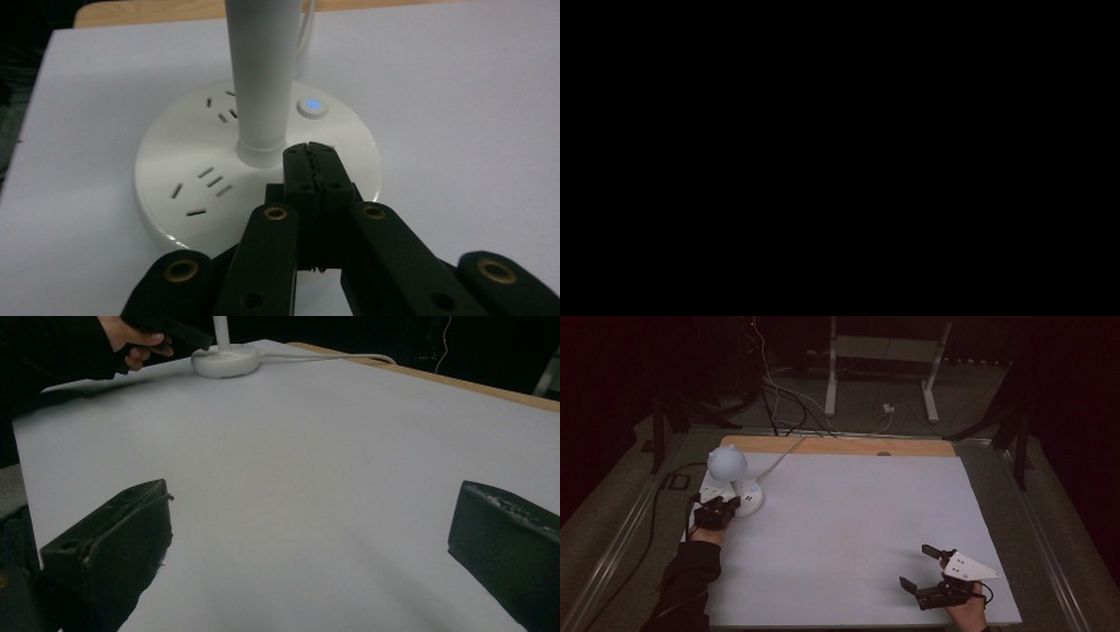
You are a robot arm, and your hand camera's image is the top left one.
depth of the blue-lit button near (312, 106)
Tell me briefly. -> Depth: 6in.
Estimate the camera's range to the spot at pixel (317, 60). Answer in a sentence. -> That's 9in.
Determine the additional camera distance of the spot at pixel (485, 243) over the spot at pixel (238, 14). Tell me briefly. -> 3in.
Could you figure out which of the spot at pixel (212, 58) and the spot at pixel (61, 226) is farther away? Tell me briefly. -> the spot at pixel (212, 58)
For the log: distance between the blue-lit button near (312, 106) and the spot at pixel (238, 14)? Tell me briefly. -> Approximately 3in.
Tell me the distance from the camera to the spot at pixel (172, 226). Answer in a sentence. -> That's 4in.
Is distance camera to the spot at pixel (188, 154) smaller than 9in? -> Yes
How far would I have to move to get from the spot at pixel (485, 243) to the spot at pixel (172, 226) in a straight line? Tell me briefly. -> Close to 6in.
